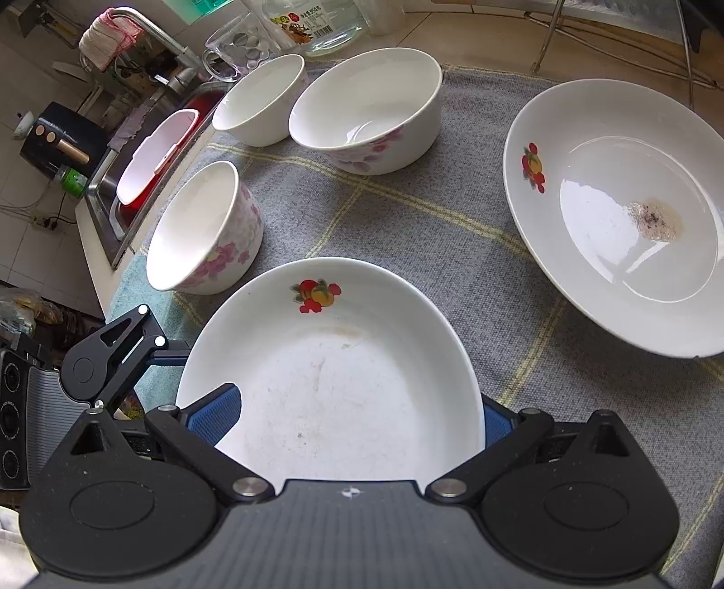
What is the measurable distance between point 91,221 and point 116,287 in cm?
36.4

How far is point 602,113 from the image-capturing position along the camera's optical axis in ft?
0.47

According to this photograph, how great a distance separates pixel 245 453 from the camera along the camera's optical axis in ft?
0.51

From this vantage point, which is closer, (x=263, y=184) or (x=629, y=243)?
(x=629, y=243)

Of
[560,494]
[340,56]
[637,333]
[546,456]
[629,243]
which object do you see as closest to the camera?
[560,494]

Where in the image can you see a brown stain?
(658, 221)

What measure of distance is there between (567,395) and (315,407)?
12.6cm

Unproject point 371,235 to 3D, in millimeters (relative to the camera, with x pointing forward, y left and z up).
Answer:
(214, -13, 48)

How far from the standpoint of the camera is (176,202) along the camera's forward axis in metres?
0.26

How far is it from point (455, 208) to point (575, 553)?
191mm

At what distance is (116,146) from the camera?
2.443ft

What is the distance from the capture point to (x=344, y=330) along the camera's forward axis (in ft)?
0.55

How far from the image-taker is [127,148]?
733mm

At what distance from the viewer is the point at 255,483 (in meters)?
0.06

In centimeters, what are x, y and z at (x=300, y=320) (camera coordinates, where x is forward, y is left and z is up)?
(17.5, 2.7, -0.5)

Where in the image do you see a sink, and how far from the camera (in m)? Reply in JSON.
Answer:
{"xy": [150, 154], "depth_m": 0.514}

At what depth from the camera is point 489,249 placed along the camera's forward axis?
17.5 centimetres

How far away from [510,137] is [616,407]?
0.504ft

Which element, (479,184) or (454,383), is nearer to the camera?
(454,383)
